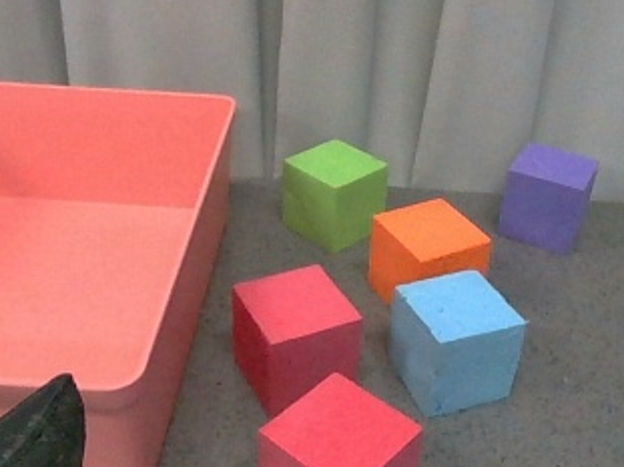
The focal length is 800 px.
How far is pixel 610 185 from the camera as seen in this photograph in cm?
72.0

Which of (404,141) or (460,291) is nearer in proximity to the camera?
(460,291)

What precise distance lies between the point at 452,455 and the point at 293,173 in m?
0.268

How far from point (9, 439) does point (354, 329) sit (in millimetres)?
394

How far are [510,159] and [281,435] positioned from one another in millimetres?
407

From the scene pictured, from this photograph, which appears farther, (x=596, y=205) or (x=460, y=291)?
(x=596, y=205)

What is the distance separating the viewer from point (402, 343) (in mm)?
502

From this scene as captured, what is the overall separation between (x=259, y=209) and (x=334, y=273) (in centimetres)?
11.3

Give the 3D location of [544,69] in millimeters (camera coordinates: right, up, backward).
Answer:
(198, 139, -677)

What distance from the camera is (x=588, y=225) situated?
27.18 inches

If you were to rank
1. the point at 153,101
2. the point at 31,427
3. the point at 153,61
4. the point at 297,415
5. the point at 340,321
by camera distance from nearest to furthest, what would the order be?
the point at 31,427, the point at 297,415, the point at 340,321, the point at 153,101, the point at 153,61

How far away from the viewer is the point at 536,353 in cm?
54.0

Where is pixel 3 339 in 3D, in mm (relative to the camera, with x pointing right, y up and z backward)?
(-203, -70, -531)

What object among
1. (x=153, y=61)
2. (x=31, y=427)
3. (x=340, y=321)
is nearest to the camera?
(x=31, y=427)

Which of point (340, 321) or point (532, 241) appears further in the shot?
point (532, 241)

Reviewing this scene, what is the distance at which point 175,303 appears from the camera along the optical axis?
435 mm

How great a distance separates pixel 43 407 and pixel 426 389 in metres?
0.408

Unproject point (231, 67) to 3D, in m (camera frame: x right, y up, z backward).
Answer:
(-0.067, 0.140, -0.684)

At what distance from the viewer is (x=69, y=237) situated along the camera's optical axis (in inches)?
25.04

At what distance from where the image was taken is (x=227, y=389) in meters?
0.499

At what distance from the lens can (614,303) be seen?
23.39 inches

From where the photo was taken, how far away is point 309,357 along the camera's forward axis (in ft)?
1.531

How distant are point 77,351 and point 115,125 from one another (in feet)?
0.672
